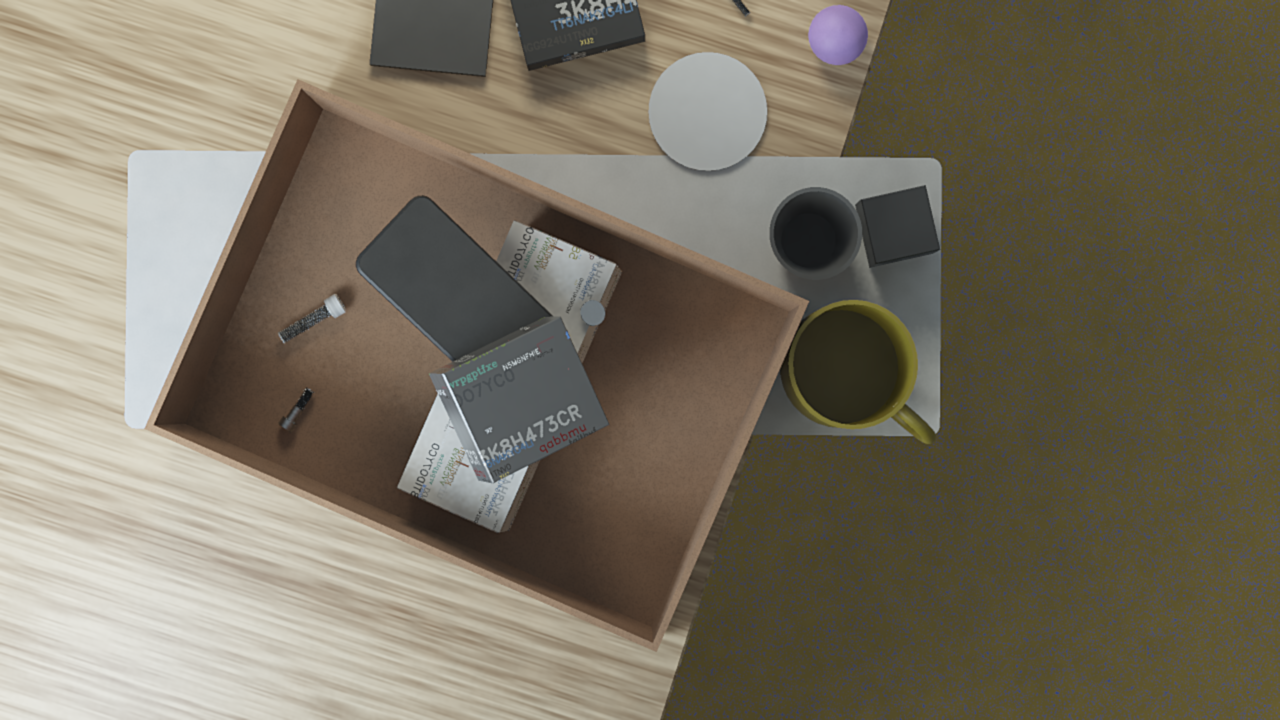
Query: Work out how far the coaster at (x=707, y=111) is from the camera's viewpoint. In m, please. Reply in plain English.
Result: 1.8 m.
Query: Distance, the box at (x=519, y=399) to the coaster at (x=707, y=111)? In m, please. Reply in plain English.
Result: I get 0.3 m.
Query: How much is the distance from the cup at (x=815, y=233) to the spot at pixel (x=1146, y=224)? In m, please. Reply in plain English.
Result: Best guess: 0.8 m.
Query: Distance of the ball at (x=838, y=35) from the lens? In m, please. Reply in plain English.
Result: Roughly 1.7 m from the viewpoint.
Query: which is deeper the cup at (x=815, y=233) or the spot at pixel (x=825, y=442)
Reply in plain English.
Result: The spot at pixel (x=825, y=442) is deeper.
